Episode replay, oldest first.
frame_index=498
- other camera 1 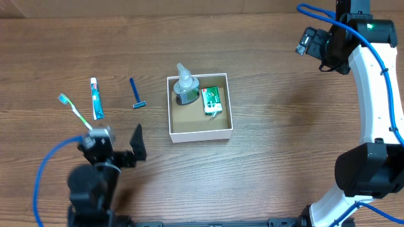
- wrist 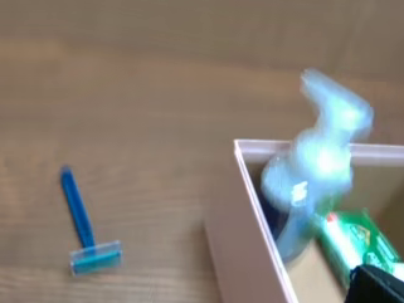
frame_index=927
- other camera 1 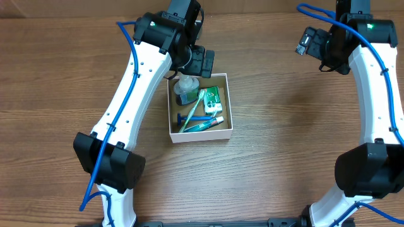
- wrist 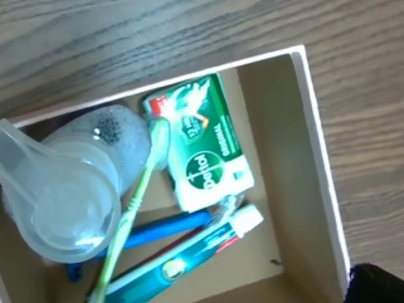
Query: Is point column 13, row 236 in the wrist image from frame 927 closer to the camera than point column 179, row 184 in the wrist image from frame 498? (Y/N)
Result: Y
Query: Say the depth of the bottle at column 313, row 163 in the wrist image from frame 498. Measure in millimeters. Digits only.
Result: 305
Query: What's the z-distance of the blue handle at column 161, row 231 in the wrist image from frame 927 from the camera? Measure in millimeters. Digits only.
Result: 306
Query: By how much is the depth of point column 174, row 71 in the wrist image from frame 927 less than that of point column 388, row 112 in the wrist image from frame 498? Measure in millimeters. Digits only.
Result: 333
